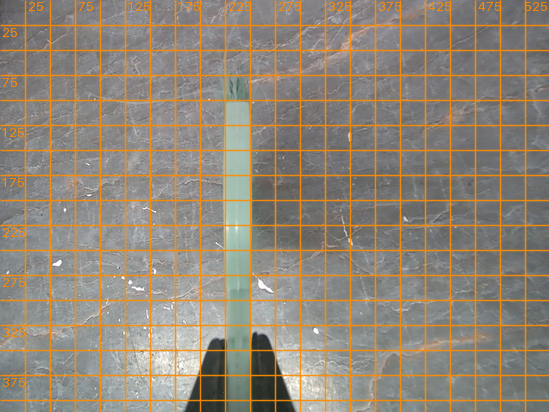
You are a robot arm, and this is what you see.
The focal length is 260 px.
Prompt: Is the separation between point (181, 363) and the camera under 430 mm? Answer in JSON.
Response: {"result": true}

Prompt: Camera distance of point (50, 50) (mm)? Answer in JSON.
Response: {"result_mm": 274}

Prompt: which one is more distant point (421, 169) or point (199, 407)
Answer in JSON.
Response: {"result": "point (421, 169)"}

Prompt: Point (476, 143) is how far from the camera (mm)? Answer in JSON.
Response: {"result_mm": 242}

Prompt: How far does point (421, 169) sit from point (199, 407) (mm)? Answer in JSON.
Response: {"result_mm": 241}

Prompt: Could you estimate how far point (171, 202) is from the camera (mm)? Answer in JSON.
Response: {"result_mm": 245}

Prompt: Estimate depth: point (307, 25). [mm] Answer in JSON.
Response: {"result_mm": 262}

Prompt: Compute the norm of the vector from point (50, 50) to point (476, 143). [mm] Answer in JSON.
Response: {"result_mm": 461}

